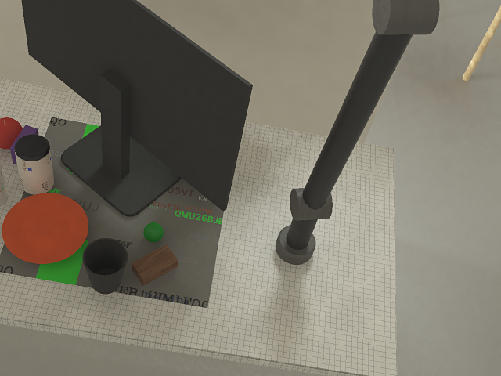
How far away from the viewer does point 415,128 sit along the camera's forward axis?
109.07 inches

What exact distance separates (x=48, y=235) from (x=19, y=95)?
14.84 inches

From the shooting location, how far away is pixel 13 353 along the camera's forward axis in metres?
2.044

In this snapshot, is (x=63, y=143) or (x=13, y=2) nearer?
(x=63, y=143)

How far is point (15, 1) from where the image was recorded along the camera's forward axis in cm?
182.6

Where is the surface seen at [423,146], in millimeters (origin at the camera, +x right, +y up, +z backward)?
(642, 156, -2723)

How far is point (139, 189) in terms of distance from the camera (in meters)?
1.520

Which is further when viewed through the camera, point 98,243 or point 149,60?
point 98,243

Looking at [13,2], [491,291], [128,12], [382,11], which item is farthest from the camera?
[491,291]

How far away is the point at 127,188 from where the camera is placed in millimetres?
1518

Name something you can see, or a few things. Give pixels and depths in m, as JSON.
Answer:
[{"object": "monitor", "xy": [141, 100], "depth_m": 1.336}, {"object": "block", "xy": [154, 265], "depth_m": 1.406}]

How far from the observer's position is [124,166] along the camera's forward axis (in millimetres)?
1502

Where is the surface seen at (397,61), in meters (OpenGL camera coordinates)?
(0.198, 0.170, -0.986)

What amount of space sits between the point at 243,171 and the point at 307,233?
0.846ft

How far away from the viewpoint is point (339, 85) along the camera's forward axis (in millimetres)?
1941

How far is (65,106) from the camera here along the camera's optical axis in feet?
5.356

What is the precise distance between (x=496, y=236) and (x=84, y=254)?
65.52 inches

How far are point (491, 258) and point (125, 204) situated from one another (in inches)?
57.53
